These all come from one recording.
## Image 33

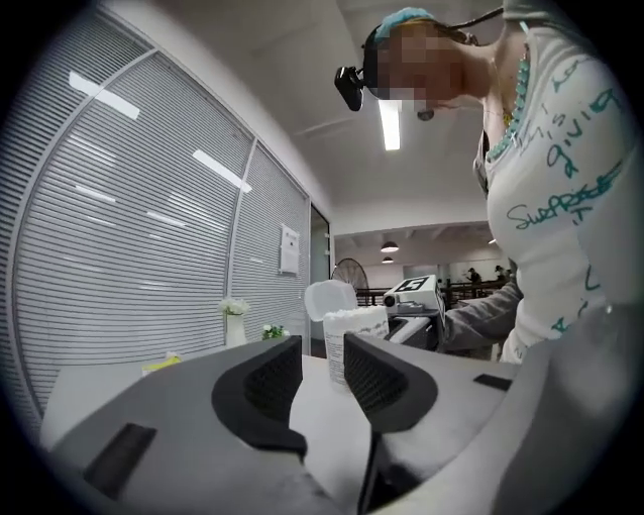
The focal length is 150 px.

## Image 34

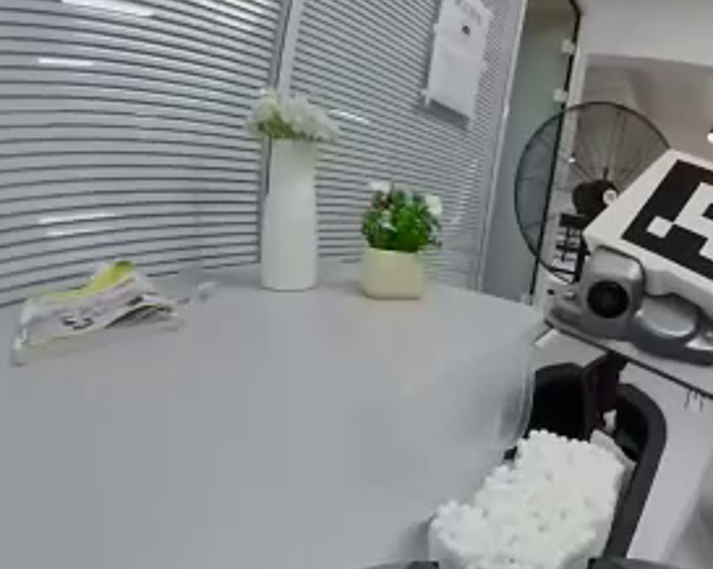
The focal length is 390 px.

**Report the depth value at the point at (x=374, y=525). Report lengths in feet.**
0.6

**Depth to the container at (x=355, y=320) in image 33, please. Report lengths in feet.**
0.4

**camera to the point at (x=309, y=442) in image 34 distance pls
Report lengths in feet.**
0.8

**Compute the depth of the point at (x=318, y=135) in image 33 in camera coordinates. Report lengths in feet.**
7.0

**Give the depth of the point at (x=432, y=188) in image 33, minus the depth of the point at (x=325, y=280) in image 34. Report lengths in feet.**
5.8

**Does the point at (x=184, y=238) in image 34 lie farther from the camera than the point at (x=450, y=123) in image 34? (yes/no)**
no

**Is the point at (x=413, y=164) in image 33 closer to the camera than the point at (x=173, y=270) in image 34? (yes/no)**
no

